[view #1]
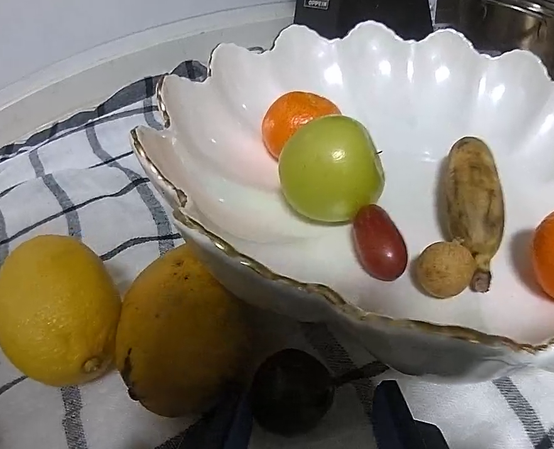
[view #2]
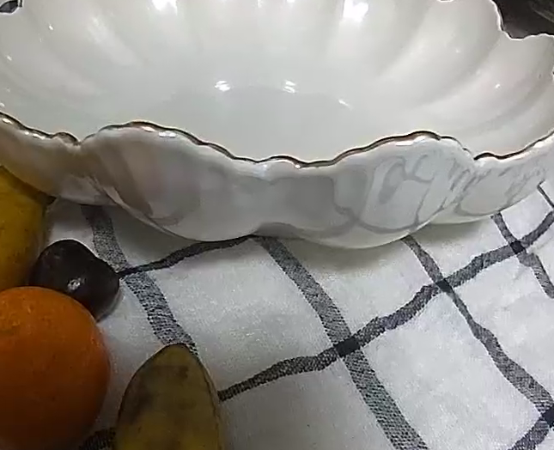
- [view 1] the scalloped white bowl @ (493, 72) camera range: 10 inches
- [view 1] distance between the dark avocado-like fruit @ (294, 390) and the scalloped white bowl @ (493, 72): 11 inches
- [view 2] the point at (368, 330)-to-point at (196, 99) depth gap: 4 inches
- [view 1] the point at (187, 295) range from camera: 5 inches
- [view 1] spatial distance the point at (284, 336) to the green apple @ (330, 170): 3 inches
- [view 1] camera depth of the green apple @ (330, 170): 6 inches
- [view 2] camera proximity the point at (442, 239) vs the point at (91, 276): the point at (91, 276)
